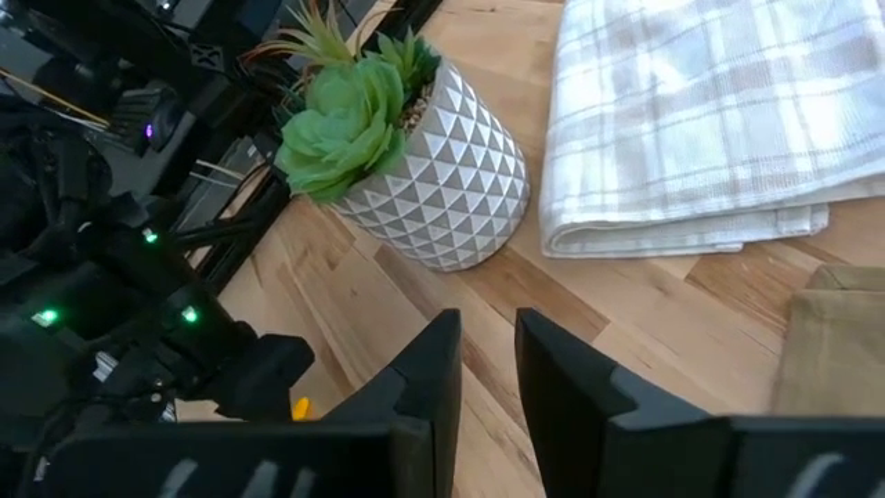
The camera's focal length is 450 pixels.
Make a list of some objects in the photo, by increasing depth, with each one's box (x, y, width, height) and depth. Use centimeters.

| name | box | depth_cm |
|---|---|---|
| brown cloth | [773, 266, 112, 149] | 20.4 |
| potted succulent plant | [249, 1, 281, 270] | 25.9 |
| plaid cloth | [539, 0, 346, 257] | 28.2 |

